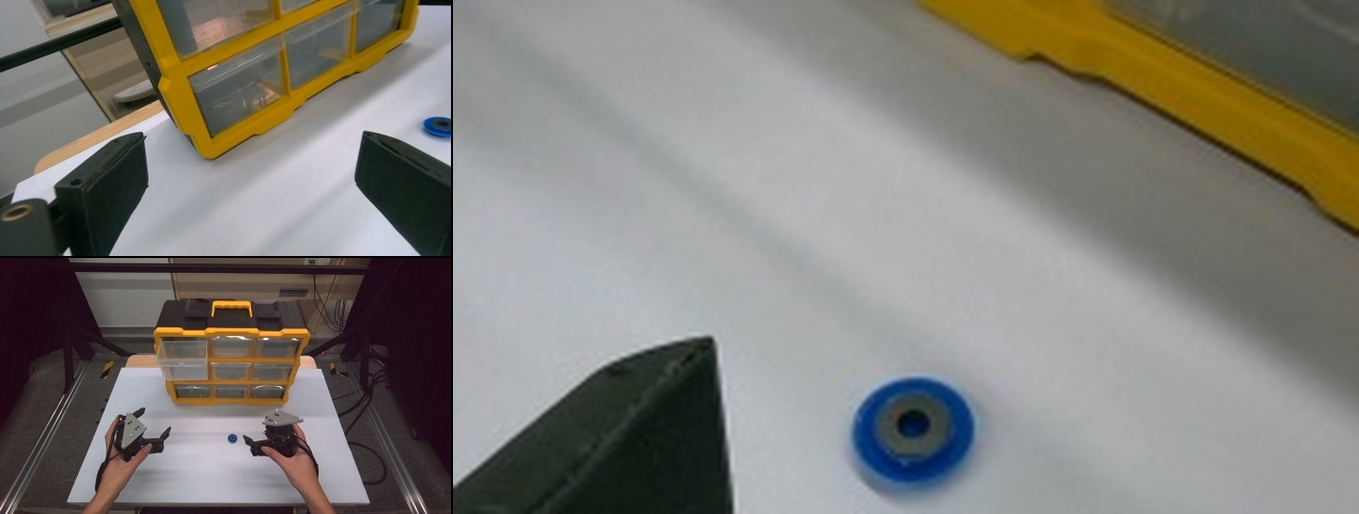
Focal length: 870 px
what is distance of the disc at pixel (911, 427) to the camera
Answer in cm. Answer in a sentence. That's 20.7 cm.
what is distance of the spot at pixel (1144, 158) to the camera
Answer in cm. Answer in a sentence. That's 26.7 cm.
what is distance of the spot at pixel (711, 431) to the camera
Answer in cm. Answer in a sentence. That's 9.4 cm.
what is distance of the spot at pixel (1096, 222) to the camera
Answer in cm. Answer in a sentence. That's 25.1 cm.
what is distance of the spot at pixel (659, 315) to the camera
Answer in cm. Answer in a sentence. That's 24.3 cm.
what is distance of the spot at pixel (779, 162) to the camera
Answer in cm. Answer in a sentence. That's 27.8 cm.
